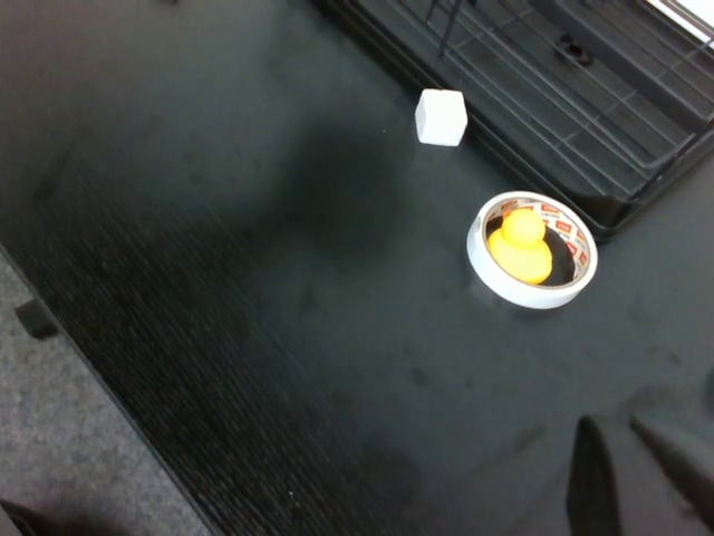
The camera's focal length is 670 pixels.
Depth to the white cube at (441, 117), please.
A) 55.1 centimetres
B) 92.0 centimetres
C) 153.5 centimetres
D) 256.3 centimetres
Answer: A)
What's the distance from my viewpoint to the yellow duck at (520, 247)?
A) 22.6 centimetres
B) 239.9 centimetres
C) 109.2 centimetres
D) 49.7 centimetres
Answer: D)
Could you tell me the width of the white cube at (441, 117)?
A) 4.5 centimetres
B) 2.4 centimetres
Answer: A)
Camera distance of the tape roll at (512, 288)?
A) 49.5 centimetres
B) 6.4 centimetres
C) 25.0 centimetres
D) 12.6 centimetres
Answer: A)
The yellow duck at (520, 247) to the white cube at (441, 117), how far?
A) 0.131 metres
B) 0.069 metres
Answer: A)
